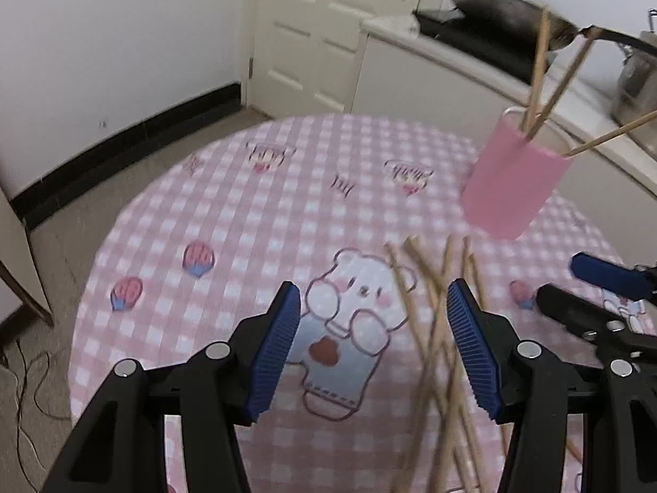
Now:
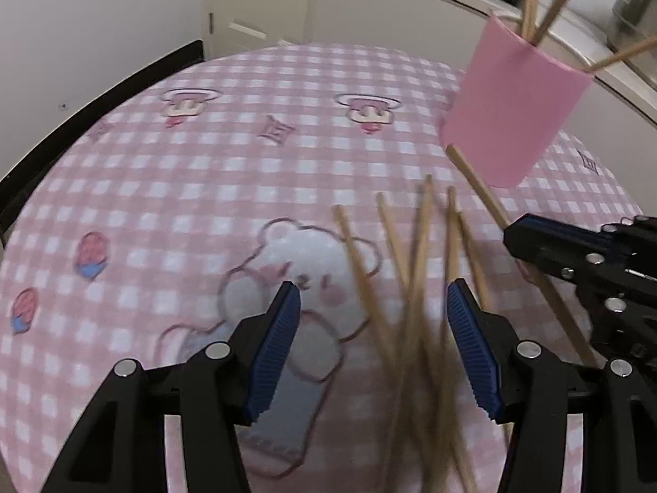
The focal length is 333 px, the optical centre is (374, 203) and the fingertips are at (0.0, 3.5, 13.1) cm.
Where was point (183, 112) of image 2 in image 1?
[266, 161]
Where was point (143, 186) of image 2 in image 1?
[239, 213]
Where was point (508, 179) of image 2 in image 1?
[509, 233]
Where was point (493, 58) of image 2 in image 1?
[502, 146]
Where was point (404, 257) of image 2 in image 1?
[433, 280]
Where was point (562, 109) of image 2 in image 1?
[549, 185]
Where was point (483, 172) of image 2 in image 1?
[490, 227]
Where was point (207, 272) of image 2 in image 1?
[296, 279]
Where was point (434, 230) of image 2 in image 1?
[454, 265]
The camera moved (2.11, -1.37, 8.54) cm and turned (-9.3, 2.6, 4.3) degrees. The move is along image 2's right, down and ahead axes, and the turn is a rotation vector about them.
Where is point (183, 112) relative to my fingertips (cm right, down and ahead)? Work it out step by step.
In image 1: (266, 161)
Lens distortion: too large to triangulate
Depth by eye ≈ 22.2 cm
Right of the camera ≈ -15.0 cm
Down from the camera ≈ -7.1 cm
Offset = (right, down, depth) - fingertips = (-15.0, -7.1, 22.2) - (0.0, 3.5, 13.1) = (-15.0, -10.6, 9.1) cm
Between the fingers? no
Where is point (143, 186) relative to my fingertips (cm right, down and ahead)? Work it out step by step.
In image 1: (239, 213)
Lens distortion: too large to triangulate
Depth by eye ≈ 17.5 cm
Right of the camera ≈ -14.8 cm
Down from the camera ≈ -1.1 cm
Offset = (right, down, depth) - fingertips = (-14.8, -1.1, 17.5) - (0.0, 3.5, 13.1) = (-14.8, -4.6, 4.4) cm
Between the fingers? no
